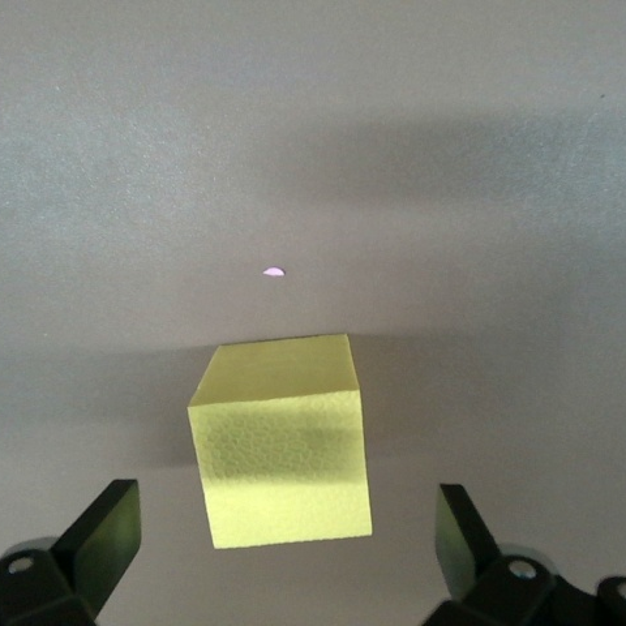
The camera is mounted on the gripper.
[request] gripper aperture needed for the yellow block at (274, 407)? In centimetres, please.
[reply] Somewhere near 5.9 cm.
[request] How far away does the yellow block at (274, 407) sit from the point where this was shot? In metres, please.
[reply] About 0.175 m.
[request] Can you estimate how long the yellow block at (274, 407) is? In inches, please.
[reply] close to 3.3 in
